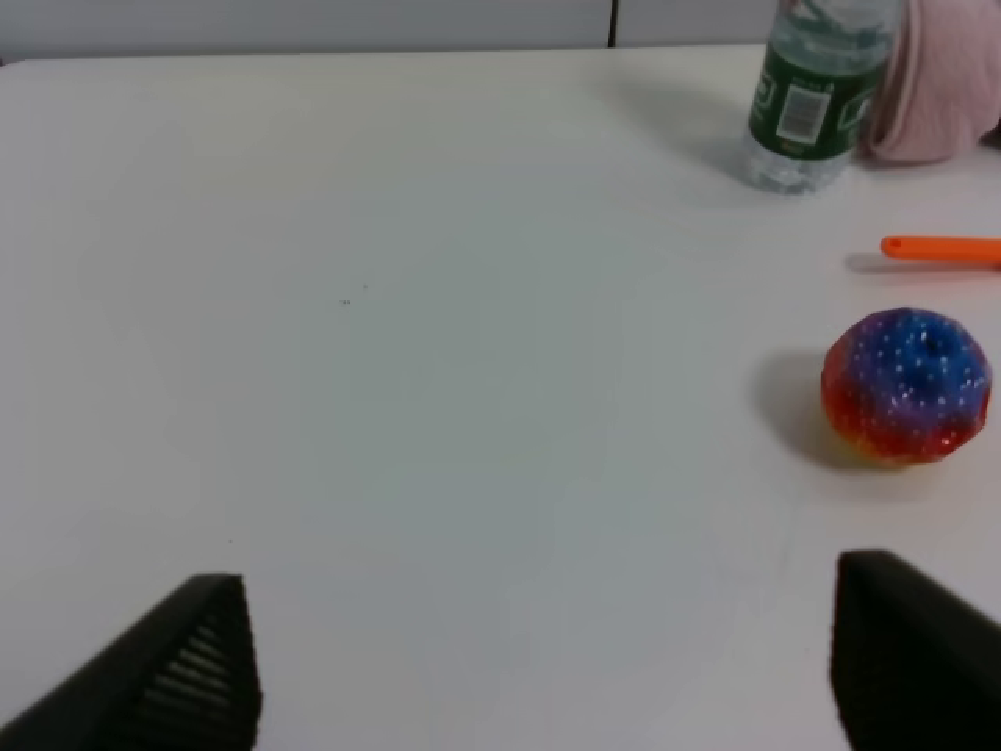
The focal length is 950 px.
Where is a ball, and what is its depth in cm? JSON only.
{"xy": [904, 379], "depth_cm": 40.6}
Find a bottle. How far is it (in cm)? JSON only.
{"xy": [829, 46], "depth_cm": 47.3}
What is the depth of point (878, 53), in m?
0.485
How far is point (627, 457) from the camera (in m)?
0.436
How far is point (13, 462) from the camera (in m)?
0.424
